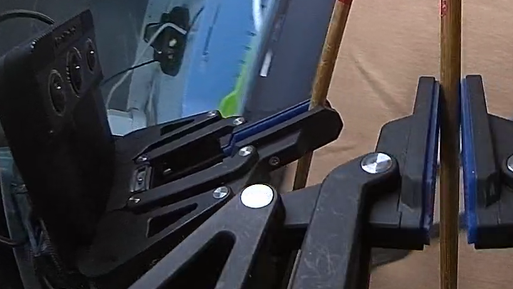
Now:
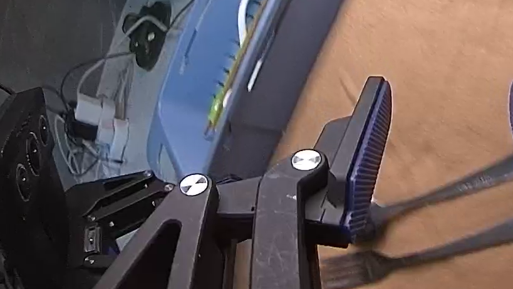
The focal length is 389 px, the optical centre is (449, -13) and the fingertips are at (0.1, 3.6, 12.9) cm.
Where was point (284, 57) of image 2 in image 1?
[294, 40]
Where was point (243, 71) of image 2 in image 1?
[256, 59]
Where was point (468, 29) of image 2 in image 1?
out of view
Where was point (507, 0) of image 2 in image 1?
out of view
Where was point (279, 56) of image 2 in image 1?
[290, 39]
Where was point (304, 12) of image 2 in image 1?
out of view
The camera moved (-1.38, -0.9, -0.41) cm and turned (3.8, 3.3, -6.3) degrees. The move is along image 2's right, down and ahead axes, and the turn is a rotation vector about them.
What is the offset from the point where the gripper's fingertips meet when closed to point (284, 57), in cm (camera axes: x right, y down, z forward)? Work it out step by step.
Same point in image 1: (294, 40)
Lens distortion: too large to triangulate
Depth by eye ≈ 27.3 cm
Right of the camera ≈ -12.6 cm
Down from the camera ≈ 5.3 cm
Offset = (right, down, depth) − fingertips = (-12.6, 5.3, 27.3) − (0.1, 3.6, 12.9) = (-12.7, 1.7, 14.4) cm
Between the fingers? no
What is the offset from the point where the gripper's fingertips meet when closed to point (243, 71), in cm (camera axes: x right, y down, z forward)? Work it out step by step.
Same point in image 1: (256, 59)
Lens distortion: large, but it has little effect on this depth
Corrected for the turn = (256, 59) rotated by (-3.8, -3.3, 6.3) degrees = (216, 65)
Disparity in x = 216 − 243 = -27 px
Pixels from centre = 216 − 449 = -233 px
Depth = (focal length × move right − pixels from centre × move ahead) / disparity = (389 × (-1.38) − (-233) × (-0.41)) / (-27) = (-536.82 − 95.53) / (-27) = -632.35 / (-27) = 23.4 cm
Right of the camera ≈ -14.0 cm
Down from the camera ≈ 5.7 cm
Offset = (right, down, depth) − fingertips = (-14.0, 5.7, 23.4) − (0.1, 3.6, 12.9) = (-14.1, 2.1, 10.5) cm
Between the fingers? no
